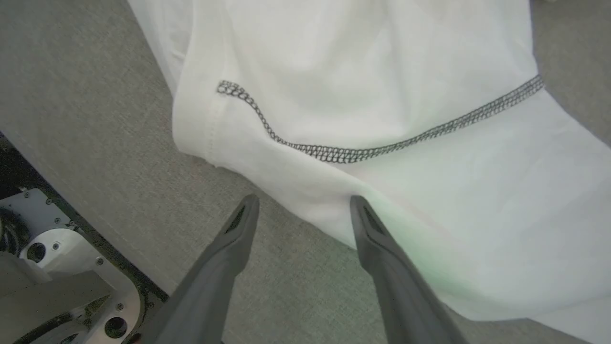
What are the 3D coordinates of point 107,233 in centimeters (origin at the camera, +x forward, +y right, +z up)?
(14.5, -12.6, -2.8)

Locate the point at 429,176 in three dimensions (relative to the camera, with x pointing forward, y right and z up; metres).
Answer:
(0.131, 0.069, 0.007)

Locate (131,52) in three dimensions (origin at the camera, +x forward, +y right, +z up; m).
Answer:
(0.138, -0.106, 0.082)

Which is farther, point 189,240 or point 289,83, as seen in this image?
point 189,240

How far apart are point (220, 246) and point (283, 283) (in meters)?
0.08

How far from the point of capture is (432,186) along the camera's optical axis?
0.13m

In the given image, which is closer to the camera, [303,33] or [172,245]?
[303,33]

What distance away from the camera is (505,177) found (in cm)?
13.2

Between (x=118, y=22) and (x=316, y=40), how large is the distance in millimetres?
122

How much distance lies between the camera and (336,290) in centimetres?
14.5

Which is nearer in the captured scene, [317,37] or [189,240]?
[317,37]

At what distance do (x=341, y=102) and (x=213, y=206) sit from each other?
0.319 ft

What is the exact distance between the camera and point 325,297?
14.5 centimetres

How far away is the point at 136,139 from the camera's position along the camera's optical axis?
0.14 metres

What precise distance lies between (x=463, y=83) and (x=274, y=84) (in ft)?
0.33

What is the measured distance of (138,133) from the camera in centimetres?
14.2

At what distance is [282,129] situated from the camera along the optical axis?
119 millimetres

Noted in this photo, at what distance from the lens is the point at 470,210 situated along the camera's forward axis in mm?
130

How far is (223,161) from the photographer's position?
0.11 metres

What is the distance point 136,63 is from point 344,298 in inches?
7.54

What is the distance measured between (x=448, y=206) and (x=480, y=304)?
0.06m
